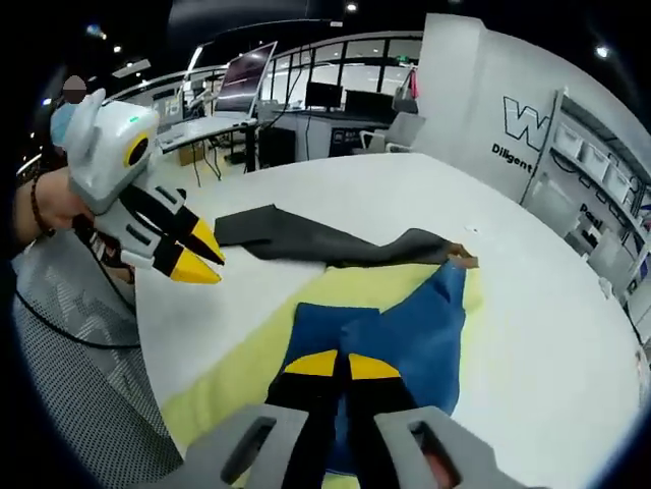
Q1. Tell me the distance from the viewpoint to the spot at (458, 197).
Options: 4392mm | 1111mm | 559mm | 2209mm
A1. 559mm

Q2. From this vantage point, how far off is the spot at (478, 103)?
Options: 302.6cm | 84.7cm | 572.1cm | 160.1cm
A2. 160.1cm

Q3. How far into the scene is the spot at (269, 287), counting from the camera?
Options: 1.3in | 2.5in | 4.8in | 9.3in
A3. 9.3in

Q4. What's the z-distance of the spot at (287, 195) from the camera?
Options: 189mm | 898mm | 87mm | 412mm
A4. 412mm

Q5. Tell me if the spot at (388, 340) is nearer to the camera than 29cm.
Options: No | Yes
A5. Yes

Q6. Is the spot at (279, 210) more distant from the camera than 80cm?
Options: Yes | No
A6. No

